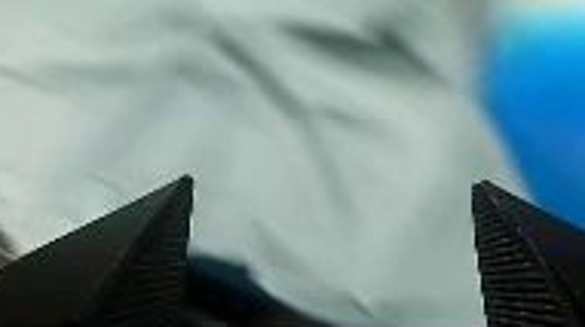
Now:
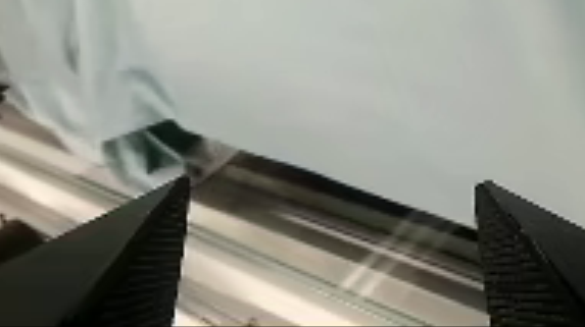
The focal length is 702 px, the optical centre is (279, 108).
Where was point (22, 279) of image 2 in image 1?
on the gripper
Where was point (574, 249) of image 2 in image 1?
on the gripper
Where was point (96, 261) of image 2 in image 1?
on the gripper
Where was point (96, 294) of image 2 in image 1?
on the gripper
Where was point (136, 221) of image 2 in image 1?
on the gripper
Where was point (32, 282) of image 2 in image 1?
on the gripper
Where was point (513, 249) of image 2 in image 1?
on the gripper
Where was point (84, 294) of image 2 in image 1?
on the gripper
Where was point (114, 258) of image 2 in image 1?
on the gripper
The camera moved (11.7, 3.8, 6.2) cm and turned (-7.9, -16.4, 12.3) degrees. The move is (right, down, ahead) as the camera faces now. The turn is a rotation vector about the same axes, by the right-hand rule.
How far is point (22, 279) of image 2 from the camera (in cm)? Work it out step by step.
In image 1: it moves with the camera, so can't triangulate
Depth ≈ 11.6 cm
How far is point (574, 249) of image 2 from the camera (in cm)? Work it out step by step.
In image 1: it moves with the camera, so can't triangulate
Depth ≈ 13.3 cm
